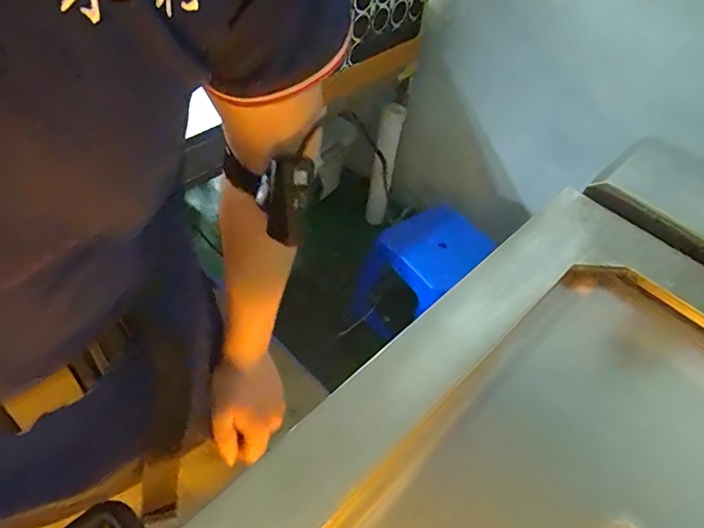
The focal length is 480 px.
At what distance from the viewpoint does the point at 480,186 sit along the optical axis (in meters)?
1.573

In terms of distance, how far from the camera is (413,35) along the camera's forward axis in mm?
1266

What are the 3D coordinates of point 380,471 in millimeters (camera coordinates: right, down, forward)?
(36, 263, 616)

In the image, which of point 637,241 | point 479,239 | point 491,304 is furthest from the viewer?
point 479,239

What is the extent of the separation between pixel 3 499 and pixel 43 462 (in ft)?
0.106

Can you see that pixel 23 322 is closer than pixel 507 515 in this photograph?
Yes

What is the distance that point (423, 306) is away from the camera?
4.037 ft

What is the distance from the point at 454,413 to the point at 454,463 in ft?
0.190

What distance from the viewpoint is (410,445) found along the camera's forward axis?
61.6cm

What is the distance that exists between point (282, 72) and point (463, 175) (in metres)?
1.403

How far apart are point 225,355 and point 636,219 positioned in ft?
1.618

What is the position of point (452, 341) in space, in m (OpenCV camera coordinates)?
(0.105, 0.082, 0.514)

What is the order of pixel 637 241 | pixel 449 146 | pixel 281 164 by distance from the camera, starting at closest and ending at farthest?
pixel 281 164
pixel 637 241
pixel 449 146

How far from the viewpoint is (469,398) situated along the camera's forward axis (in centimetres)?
59.6

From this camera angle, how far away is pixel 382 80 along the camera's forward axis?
1440mm

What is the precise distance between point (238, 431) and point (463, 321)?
0.857 feet

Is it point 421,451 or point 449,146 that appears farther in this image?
point 449,146

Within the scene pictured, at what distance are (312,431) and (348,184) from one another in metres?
1.275

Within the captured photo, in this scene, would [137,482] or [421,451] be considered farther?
[421,451]

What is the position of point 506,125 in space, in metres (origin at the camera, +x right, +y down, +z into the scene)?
(0.458, -0.412, 1.469)

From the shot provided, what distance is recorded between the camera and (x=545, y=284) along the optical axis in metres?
0.530

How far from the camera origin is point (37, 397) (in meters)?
0.270

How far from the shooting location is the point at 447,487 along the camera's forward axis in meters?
0.585
